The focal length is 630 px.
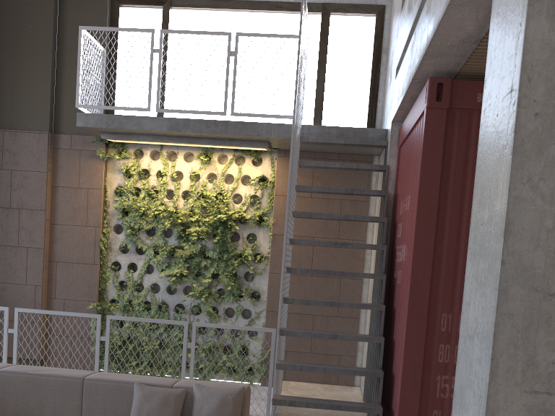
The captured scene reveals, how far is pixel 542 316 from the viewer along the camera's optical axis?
7.09ft

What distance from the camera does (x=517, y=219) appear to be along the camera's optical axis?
7.21 feet

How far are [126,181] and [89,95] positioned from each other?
1171mm

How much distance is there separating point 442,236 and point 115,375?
9.07 feet

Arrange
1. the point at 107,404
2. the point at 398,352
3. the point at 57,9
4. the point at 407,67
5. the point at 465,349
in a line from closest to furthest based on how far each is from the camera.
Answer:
the point at 465,349
the point at 107,404
the point at 398,352
the point at 407,67
the point at 57,9

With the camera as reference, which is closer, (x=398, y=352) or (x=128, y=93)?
(x=398, y=352)

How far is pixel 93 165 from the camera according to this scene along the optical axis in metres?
8.58

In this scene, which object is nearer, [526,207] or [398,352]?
[526,207]

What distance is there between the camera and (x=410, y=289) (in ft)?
16.7

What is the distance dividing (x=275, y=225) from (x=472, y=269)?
5.76 meters

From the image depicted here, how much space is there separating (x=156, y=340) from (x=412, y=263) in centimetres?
447

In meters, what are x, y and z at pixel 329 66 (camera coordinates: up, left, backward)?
(1.79, -0.66, -8.62)

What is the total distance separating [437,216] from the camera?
5.16 metres

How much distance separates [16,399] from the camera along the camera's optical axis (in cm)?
419

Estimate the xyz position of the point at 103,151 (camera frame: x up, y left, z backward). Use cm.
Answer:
(73, 228, -850)

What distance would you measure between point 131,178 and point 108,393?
4840 mm

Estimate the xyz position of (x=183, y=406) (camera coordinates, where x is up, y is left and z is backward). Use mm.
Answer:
(-1324, 635, -4104)

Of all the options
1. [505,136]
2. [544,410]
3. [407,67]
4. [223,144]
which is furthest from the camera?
[223,144]

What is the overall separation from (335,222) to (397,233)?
5.69 ft

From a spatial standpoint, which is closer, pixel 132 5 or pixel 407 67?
pixel 407 67

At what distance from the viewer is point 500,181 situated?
7.60 ft

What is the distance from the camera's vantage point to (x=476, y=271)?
2.51 meters

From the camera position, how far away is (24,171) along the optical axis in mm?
8511
